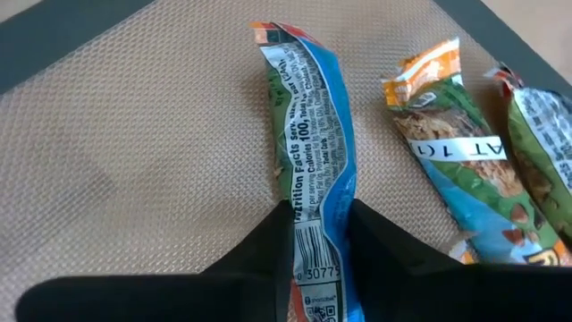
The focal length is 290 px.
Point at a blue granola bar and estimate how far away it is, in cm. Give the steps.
Location: (315, 134)
Opposite edges: (277, 176), (355, 164)
Size in the image = √((355 − 277)² + (176 − 164)²) = 79 px
True size ≈ 2.7 cm
Depth = focal length × true size / size in the image = 290 × 2.7 / 79 = 9.9 cm
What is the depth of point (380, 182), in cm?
12.8
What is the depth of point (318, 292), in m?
0.09
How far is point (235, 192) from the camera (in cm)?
11.4
